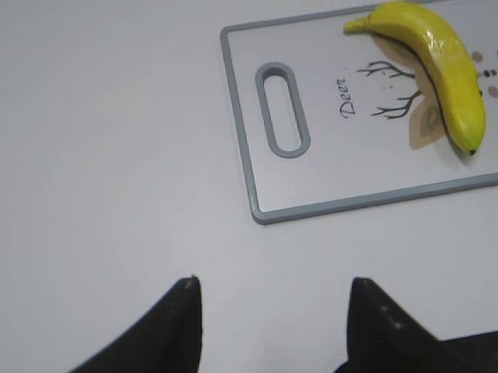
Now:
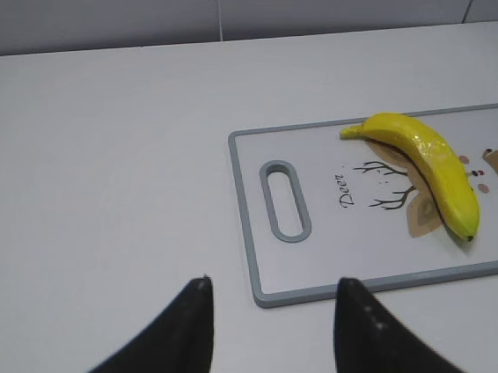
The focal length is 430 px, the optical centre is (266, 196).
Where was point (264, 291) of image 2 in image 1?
[262, 209]
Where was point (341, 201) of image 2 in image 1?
[342, 110]
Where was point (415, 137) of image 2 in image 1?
[427, 34]
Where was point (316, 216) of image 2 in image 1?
[315, 128]
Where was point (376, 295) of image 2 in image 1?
[372, 210]
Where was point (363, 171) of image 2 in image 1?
[367, 73]
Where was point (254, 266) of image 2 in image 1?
[252, 184]
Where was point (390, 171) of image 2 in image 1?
[396, 73]
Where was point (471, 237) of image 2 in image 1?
[473, 151]
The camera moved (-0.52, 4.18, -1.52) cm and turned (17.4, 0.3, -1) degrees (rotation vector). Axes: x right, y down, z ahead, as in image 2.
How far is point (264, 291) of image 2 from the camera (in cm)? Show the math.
Match in image 1: (262, 209)
Lens distortion: small
Corrected for the turn = (262, 209) rotated by (-17.4, -0.3, 1) degrees = (258, 345)
Parallax in y = 345 − 291 = 54 px
Pixels from centre = 345 − 196 = 149 px
Depth = (focal length × move down − pixels from centre × move ahead) / parallax = (430 × 4.18 − 149 × (-1.52)) / 54 = (1797.4 − (-226.48)) / 54 = 2023.88 / 54 = 37.5 cm
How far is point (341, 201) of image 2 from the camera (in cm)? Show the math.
Match in image 1: (342, 110)
Lens distortion: small
Corrected for the turn = (342, 110) rotated by (-17.4, -0.3, 1) degrees = (339, 243)
Parallax in y = 243 − 201 = 42 px
Pixels from centre = 243 − 196 = 47 px
Depth = (focal length × move down − pixels from centre × move ahead) / parallax = (430 × 4.18 − 47 × (-1.52)) / 42 = (1797.4 − (-71.44)) / 42 = 1868.84 / 42 = 44.5 cm
